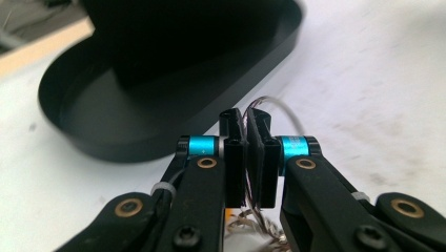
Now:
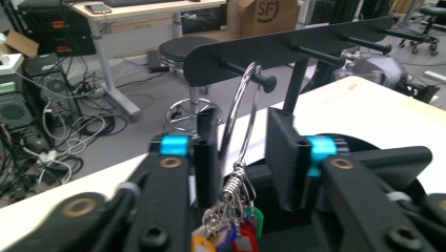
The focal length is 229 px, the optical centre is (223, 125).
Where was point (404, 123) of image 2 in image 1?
out of view
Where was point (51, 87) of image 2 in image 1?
out of view
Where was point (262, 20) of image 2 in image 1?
out of view
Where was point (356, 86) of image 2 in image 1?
out of view
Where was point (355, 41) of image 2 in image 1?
out of view
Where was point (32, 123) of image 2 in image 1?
out of view
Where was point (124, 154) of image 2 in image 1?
hidden
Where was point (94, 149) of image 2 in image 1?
hidden
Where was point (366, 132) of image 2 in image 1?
out of view
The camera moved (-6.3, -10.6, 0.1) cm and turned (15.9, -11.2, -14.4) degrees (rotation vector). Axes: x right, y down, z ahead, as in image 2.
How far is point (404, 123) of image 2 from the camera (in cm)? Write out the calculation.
Same point in image 1: out of view, so can't triangulate
Depth by eye ≈ 42.1 cm
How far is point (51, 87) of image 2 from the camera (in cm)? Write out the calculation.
Same point in image 1: out of view, so can't triangulate
Depth by eye ≈ 123.7 cm
